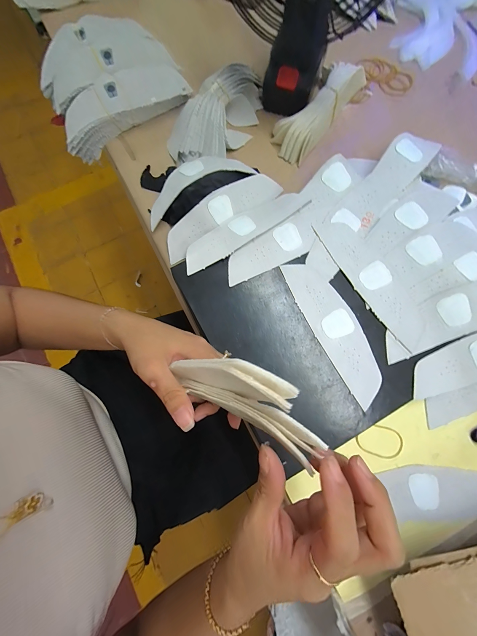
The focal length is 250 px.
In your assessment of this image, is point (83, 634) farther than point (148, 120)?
No

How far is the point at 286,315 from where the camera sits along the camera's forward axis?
12.90 inches

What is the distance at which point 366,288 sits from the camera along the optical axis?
1.078 feet

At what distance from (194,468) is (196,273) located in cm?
31.3

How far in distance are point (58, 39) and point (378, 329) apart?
65.8cm

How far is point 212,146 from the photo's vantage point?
1.256 ft

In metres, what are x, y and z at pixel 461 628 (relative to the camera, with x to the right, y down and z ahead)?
(0.198, 0.276, 0.223)

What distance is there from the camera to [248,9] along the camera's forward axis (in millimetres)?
491

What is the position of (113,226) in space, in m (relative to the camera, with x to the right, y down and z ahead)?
(-0.591, -0.433, 1.188)

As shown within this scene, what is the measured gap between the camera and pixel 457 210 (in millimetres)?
363

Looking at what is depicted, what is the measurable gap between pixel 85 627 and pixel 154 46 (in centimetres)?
67.3

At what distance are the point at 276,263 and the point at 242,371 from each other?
0.754 ft

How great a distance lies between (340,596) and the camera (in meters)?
0.282

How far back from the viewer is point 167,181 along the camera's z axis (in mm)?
374

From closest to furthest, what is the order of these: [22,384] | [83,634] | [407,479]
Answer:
[83,634] < [22,384] < [407,479]

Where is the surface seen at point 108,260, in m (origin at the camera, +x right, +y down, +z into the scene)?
(-0.617, -0.273, 1.193)

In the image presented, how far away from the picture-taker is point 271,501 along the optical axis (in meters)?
0.166

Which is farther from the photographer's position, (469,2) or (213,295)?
(469,2)

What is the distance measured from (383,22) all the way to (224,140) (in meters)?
0.395

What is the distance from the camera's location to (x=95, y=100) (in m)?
0.372

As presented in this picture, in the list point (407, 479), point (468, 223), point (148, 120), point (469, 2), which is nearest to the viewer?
point (407, 479)

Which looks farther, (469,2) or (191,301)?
(469,2)

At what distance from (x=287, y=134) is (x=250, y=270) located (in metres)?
0.221
